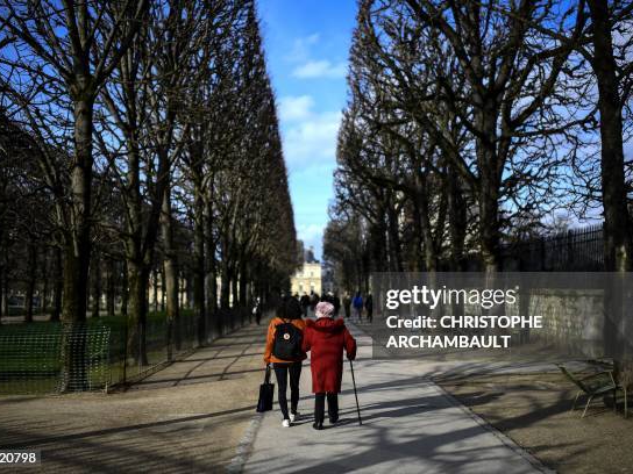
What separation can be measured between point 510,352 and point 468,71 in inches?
315

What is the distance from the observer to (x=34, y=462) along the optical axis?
23.6 feet

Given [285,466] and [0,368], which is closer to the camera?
[285,466]

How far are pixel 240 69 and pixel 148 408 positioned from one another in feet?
55.3

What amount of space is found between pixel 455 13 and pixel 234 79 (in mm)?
9628

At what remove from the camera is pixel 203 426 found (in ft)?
30.4

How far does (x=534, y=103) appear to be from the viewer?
51.5ft

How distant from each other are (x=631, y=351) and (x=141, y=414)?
7.49 m

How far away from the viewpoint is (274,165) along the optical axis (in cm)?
3979

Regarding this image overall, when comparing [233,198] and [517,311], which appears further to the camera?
[233,198]

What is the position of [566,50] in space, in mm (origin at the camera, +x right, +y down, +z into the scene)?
(4320, -3232, 12098)

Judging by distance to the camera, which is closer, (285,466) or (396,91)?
(285,466)

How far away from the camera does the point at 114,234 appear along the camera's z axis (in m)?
18.1

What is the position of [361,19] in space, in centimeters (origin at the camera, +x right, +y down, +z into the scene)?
(114, -556, 1776)

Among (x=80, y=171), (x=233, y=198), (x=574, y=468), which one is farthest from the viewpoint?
(x=233, y=198)

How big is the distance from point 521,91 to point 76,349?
11.6 meters

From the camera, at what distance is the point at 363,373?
15.1 metres

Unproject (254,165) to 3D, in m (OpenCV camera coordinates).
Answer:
(-3.02, -3.47, 33.69)

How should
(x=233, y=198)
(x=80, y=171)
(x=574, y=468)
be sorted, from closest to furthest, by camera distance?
1. (x=574, y=468)
2. (x=80, y=171)
3. (x=233, y=198)

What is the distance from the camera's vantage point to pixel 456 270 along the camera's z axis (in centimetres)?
2979

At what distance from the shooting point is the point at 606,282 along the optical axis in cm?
1171

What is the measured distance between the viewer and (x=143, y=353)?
16.9 m

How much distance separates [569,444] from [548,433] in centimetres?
60
